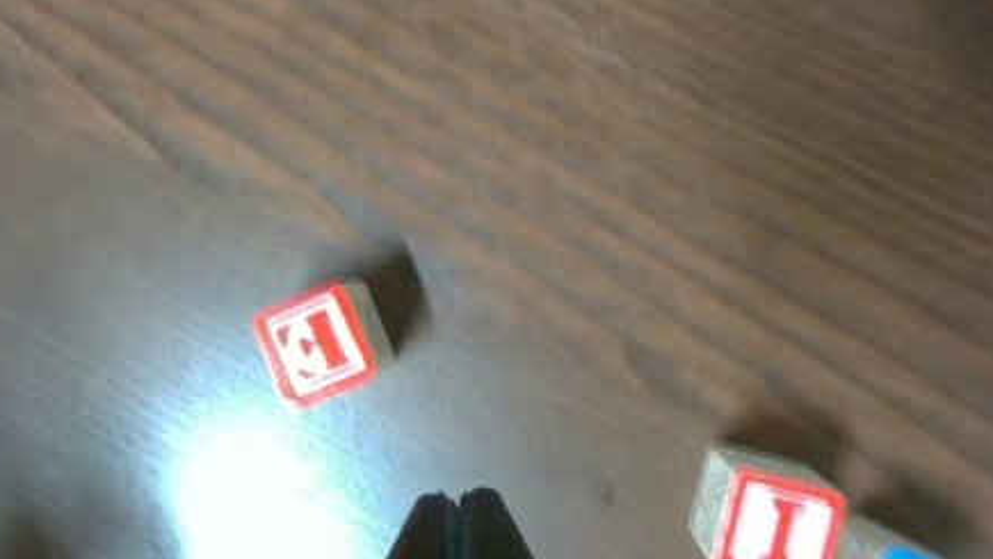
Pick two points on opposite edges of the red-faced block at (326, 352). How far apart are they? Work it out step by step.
Actual size ≈ 3.1 cm
Edges: (303, 293), (343, 393)
Size in the image = √((343 - 303)² + (393 - 293)²) = 108 px
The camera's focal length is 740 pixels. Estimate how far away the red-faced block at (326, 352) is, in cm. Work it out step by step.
Distance from the camera = focal length × actual size / size in the image = 740 × 3.1 / 108 = 21.2 cm
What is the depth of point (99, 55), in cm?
25.6
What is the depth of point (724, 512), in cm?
20.4
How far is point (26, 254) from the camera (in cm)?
25.9
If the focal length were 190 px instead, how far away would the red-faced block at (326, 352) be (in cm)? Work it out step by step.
Distance from the camera = focal length × actual size / size in the image = 190 × 3.1 / 108 = 5.5 cm
